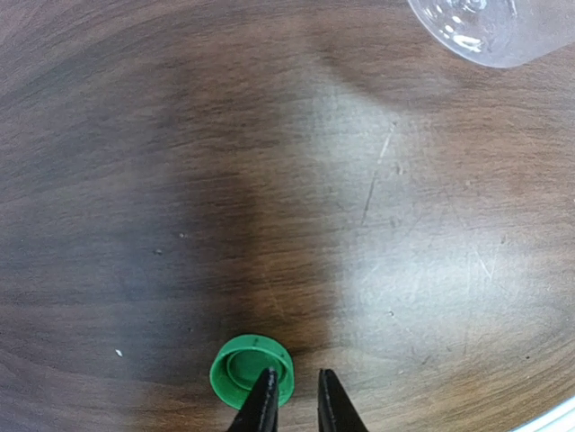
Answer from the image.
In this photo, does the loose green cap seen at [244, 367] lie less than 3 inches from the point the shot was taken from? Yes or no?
No.

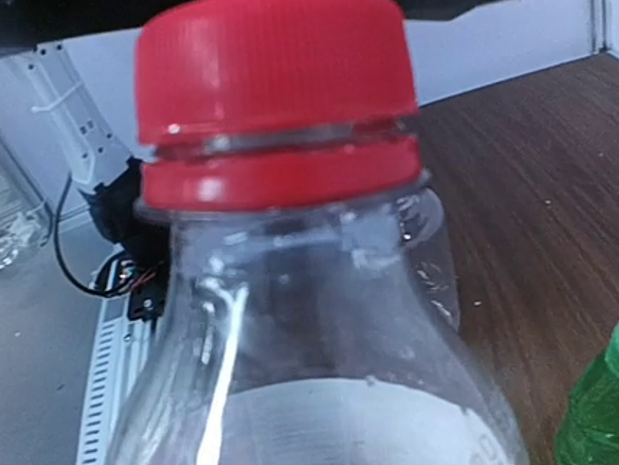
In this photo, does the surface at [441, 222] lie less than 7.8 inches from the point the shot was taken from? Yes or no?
No.

